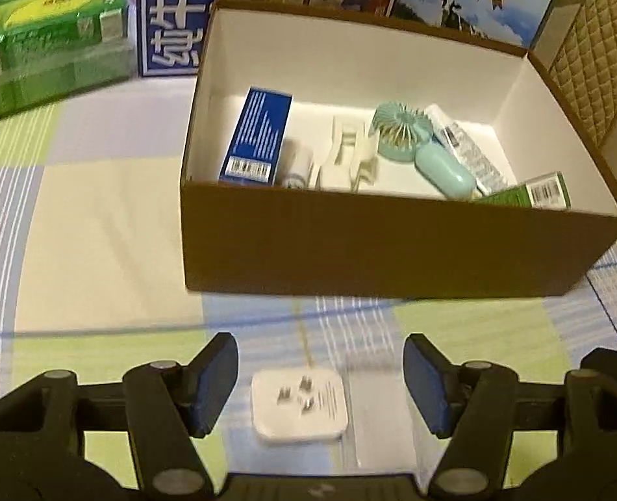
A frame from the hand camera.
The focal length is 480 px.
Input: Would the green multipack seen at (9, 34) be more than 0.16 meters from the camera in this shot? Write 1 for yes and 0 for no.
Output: 1
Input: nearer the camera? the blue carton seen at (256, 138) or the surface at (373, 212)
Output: The surface at (373, 212)
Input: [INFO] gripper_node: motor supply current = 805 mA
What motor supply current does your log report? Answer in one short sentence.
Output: The log reports a motor supply current of 805 mA.
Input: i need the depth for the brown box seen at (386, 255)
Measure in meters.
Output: Approximately 0.330 meters
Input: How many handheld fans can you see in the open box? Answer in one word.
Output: One
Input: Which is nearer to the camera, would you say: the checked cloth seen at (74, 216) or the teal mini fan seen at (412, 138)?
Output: The checked cloth
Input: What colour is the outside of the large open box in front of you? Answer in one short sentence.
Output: The outside of the box is brown.
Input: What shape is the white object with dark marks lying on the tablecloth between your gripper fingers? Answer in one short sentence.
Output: It is roughly square with rounded corners.
